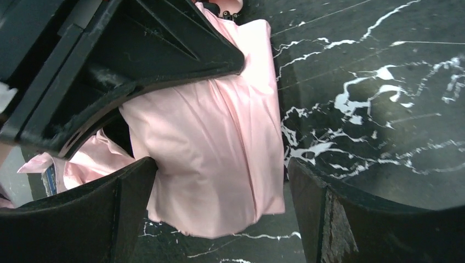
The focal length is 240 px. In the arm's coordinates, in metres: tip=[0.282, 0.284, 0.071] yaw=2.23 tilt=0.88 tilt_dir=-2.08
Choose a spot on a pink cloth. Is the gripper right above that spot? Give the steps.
Pink cloth: at (204, 124)
Spot straight below the gripper: (220, 162)
Error right in the image: about -0.003 m
Error up in the image: about 0.024 m
Image right, in the arm's axes = (cos(yaw), sin(yaw)) = (cos(2.23), sin(2.23)) = (-0.612, 0.790)
Image up, in the arm's axes = (-sin(yaw), cos(yaw)) = (-0.790, -0.612)
Move = error right * image right + error up * image up = -0.003 * (-0.612, 0.790) + 0.024 * (-0.790, -0.612) = (-0.017, -0.017) m
Goal = tip + move = (0.282, 0.284) + (-0.017, -0.017) = (0.265, 0.267) m
Length of the move = sqrt((-0.017)^2 + (-0.017)^2) = 0.024 m
Lined up (within 0.02 m)? 0.024 >= 0.02, so no
